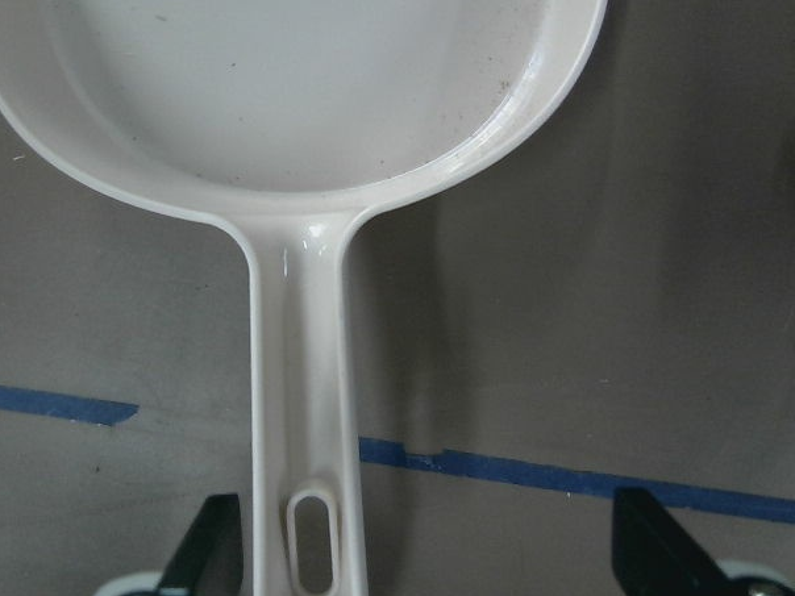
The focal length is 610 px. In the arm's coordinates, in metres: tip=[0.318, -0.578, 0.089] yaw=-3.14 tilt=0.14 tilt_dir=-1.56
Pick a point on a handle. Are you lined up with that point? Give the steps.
Handle: pixel (304, 441)
Spot straight below the gripper: (406, 431)
Error right in the picture ~ -0.032 m
Error up in the picture ~ 0.013 m
Picture right, in the arm's axes = (cos(yaw), sin(yaw)) = (cos(-3.14), sin(-3.14)) = (-1.000, -0.002)
Picture up, in the arm's axes = (-sin(yaw), cos(yaw)) = (0.002, -1.000)
Move = error right * picture right + error up * picture up = -0.032 * (-1.000, -0.002) + 0.013 * (0.002, -1.000) = (0.032, -0.013) m
Goal = tip + move = (0.318, -0.578) + (0.032, -0.013) = (0.350, -0.591) m
Length of the move = sqrt(0.032**2 + (-0.013)**2) = 0.035 m
Lined up (within 0.02 m)? 0.035 >= 0.02, so no
